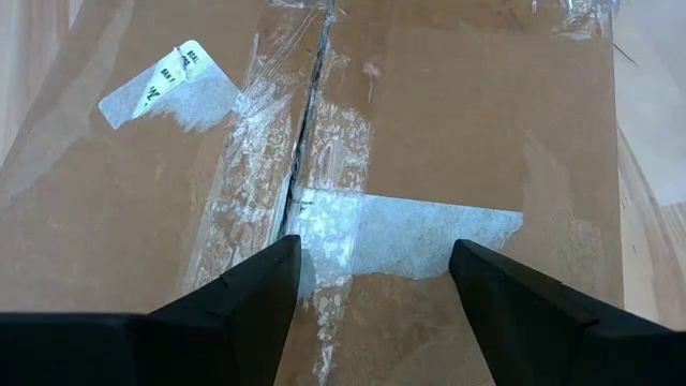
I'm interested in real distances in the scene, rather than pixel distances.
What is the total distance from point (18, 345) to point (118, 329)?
1.1 cm

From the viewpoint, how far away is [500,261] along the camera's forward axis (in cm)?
8.7

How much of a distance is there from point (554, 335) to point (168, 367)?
0.206ft

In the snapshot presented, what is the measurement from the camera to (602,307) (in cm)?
6.4

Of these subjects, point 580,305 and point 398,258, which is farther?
point 398,258

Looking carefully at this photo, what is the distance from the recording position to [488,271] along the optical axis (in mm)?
85

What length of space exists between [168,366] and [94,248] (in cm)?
11.0

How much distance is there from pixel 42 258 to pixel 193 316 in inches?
4.24

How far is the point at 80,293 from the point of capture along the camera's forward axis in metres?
0.121

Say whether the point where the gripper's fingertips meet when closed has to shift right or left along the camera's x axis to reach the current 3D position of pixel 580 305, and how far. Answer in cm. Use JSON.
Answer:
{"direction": "right", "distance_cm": 3.4}

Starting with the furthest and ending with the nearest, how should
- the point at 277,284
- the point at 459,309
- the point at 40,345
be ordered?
the point at 459,309, the point at 277,284, the point at 40,345

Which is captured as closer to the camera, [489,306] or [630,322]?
[630,322]

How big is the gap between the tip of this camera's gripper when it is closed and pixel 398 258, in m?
0.009

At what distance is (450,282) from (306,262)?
4.8 cm

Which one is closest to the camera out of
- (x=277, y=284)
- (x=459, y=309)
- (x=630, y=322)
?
(x=630, y=322)

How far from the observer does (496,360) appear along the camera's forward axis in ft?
0.270

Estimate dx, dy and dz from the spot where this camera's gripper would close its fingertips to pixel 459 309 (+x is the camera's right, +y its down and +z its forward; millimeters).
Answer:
(26, 17, 0)

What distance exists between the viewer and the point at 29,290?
4.83 inches

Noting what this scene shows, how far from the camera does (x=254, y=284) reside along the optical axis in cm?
7.3

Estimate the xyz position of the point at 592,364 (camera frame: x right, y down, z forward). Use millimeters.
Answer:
(39, 26, 54)

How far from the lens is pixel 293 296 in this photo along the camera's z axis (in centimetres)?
10.0

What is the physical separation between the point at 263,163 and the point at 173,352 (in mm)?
91

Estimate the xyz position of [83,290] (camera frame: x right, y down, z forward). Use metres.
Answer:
(-0.093, 0.033, 0.122)

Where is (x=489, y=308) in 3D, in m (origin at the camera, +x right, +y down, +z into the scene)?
(0.035, 0.027, 0.084)

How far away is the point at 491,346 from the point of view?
84 millimetres

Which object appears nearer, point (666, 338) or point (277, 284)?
point (666, 338)
